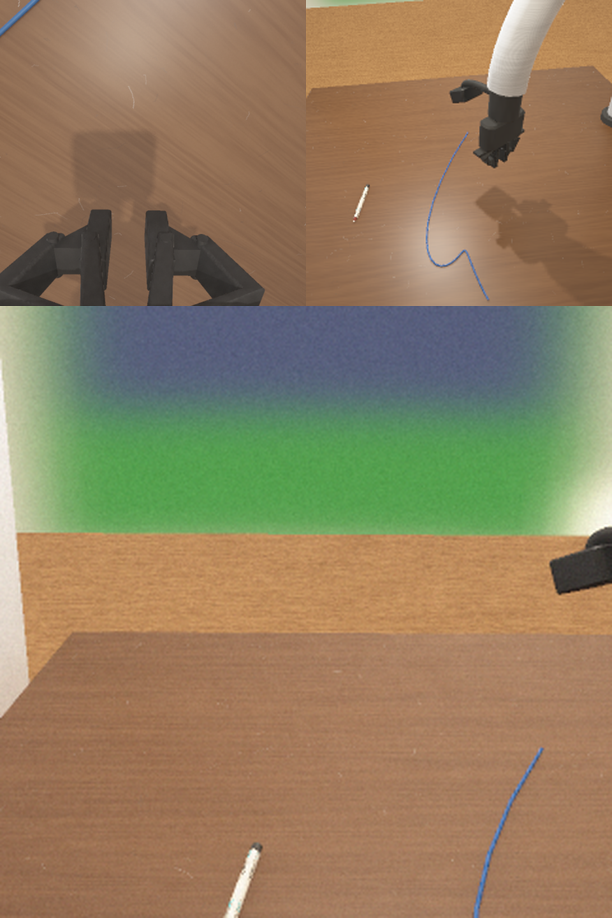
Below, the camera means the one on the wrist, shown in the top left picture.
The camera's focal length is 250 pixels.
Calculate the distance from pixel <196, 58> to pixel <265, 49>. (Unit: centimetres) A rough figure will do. Approx. 5cm.
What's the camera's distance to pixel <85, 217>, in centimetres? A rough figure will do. Approx. 23cm.
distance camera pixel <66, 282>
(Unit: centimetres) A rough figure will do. Approx. 26cm.
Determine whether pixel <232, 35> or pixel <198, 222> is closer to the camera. Pixel <232, 35>.
